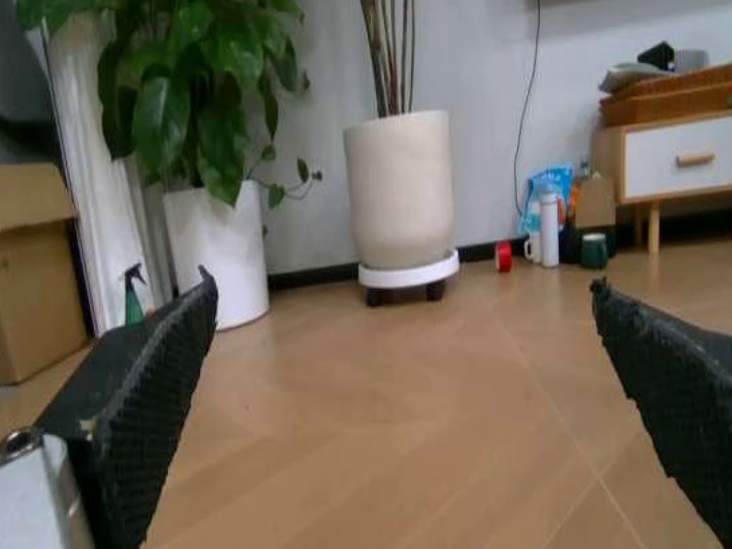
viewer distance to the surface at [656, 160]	1.60 m.
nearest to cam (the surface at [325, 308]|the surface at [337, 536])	The surface at [337, 536].
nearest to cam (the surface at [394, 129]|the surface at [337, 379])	The surface at [337, 379].
